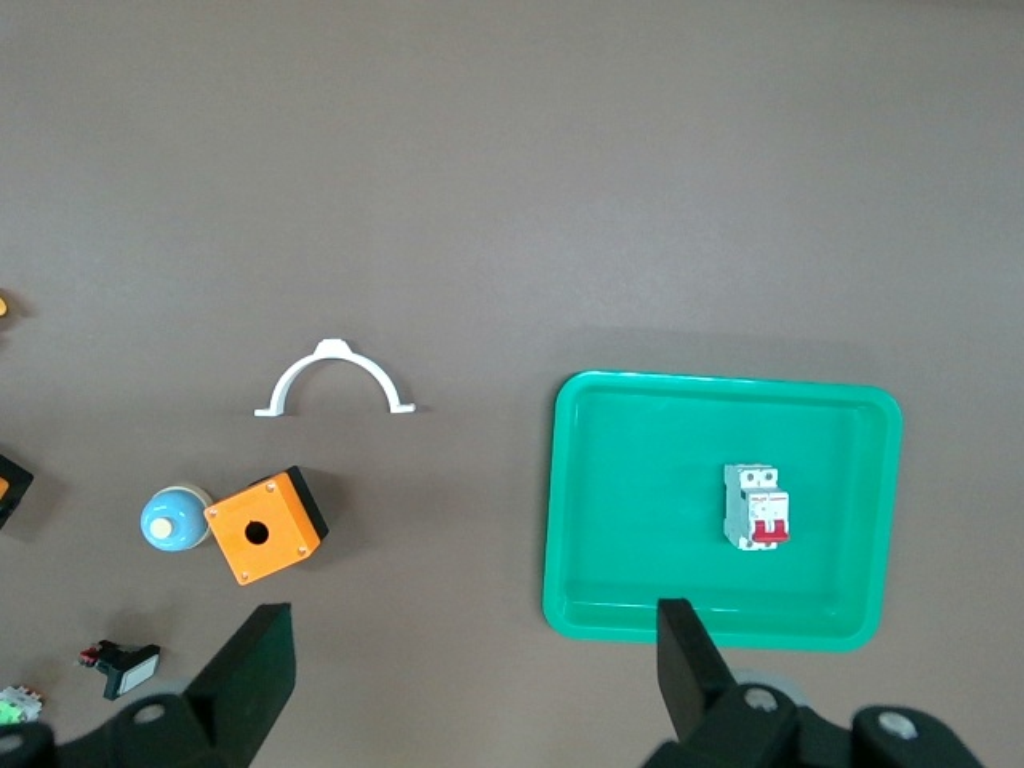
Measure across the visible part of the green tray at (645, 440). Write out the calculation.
Actual size ≈ 32.5 cm
Opposite edges: (550, 502), (890, 522)
Size in pixels = √((890 - 550)² + (522 - 502)²) = 341 px
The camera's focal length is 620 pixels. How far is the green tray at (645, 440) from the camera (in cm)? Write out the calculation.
Depth = focal length × actual size / size in pixels = 620 × 32.5 / 341 = 59.1 cm
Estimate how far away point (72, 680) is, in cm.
62.8
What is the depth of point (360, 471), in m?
0.612
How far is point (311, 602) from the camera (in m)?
0.623
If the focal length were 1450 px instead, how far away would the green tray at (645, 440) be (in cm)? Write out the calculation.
Depth = focal length × actual size / size in pixels = 1450 × 32.5 / 341 = 138.2 cm
